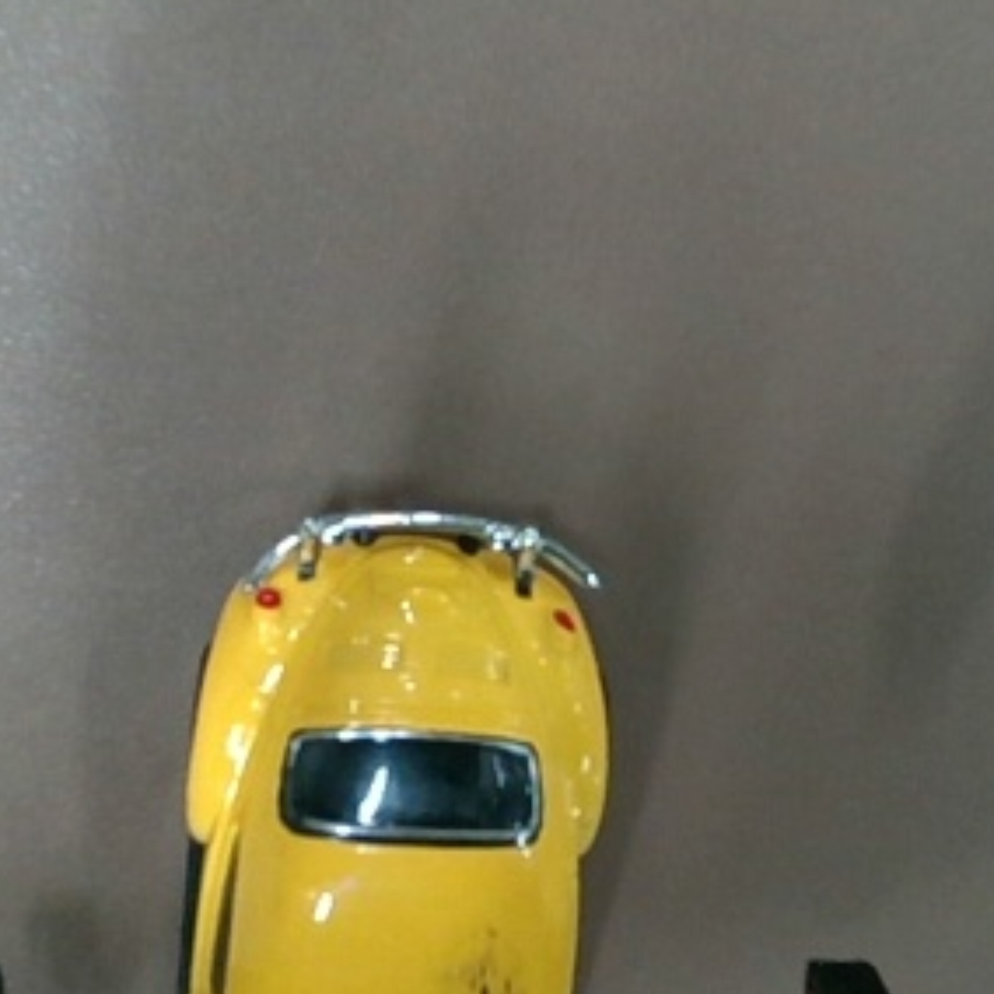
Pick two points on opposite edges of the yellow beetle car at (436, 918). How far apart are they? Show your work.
Actual span: about 3.9 cm
Edge pixels: (191, 897), (574, 931)
Span in pixels = sqrt((574 - 191)^2 + (931 - 897)^2) = 385 px
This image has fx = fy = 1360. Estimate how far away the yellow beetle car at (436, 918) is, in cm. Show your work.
Depth = focal length * actual span / span in pixels = 1360 * 3.9 / 385 = 13.8 cm
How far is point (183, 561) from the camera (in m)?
0.156
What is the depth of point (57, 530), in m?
0.154
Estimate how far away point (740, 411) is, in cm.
16.3
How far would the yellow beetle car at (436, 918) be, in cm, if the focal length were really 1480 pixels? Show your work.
Depth = focal length * actual span / span in pixels = 1480 * 3.9 / 385 = 15.0 cm
